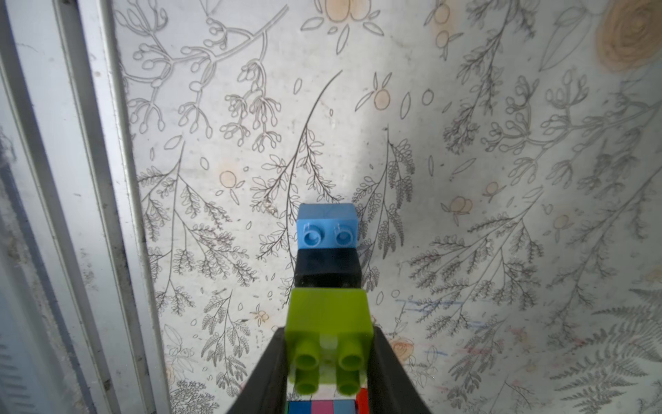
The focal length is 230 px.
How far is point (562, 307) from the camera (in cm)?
17.3
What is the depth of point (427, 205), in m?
0.14
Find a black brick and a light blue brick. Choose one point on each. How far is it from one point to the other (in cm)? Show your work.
Black brick: pixel (328, 267), depth: about 11.5 cm
Light blue brick: pixel (328, 229), depth: about 12.1 cm
Difference across the image: about 1.7 cm
Depth difference = 12.1 - 11.5 = 0.6 cm
Total distance = sqrt(difference across the image^2 + depth difference^2) = sqrt(1.7^2 + 0.6^2) = 1.8 cm
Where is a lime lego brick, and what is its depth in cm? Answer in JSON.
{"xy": [328, 315], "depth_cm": 9.0}
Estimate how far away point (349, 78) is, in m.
0.11
